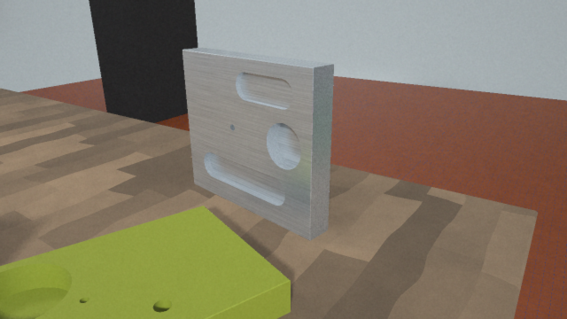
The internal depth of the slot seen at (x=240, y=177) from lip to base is 0.7 cm.
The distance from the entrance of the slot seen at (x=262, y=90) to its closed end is 0.5 cm.
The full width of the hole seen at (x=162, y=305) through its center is 0.9 cm.
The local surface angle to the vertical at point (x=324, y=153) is 0°.
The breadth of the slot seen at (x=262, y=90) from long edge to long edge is 2.1 cm.
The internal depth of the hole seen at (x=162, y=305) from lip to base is 0.7 cm.
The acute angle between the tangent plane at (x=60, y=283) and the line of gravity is 0°.
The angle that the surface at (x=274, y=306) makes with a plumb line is 0°.
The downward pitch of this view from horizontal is 21°.
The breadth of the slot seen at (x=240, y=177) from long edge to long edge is 2.3 cm.
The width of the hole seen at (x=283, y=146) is 3.4 cm.
